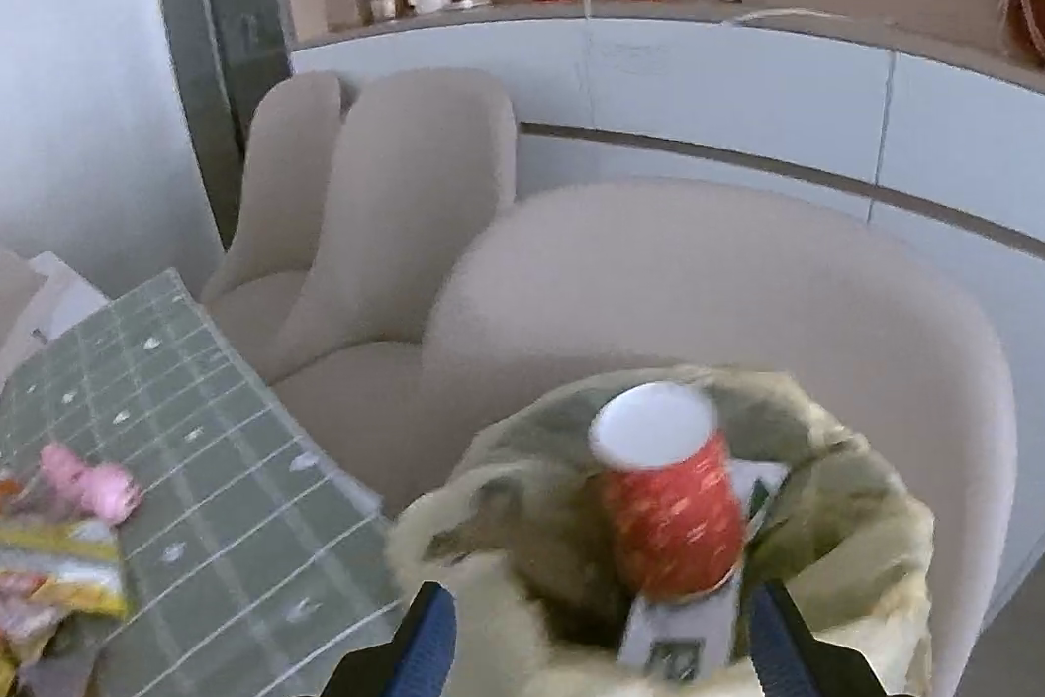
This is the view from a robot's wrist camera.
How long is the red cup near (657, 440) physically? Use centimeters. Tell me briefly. Taking its longest dimension, the red cup near (657, 440) measures about 9.9 cm.
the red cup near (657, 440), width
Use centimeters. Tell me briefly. The breadth of the red cup near (657, 440) is about 5.4 cm.
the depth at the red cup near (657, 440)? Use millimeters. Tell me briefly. From the lens, the red cup near (657, 440) is about 253 mm away.
